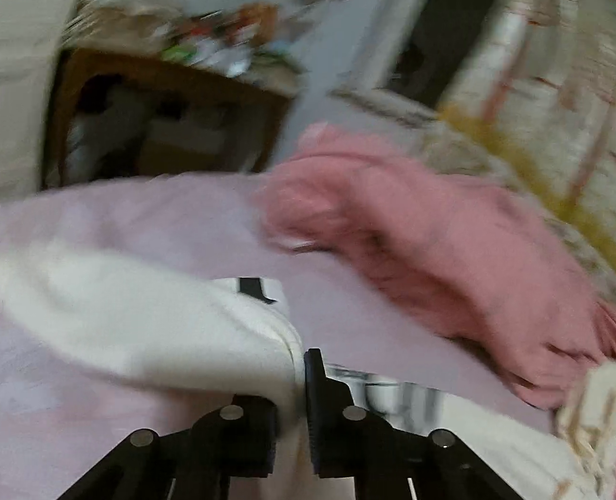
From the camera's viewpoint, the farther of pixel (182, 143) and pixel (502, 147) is pixel (182, 143).
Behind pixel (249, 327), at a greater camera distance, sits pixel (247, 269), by 0.164 meters.
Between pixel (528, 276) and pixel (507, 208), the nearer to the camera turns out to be pixel (528, 276).
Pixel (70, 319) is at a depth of 0.131 meters.
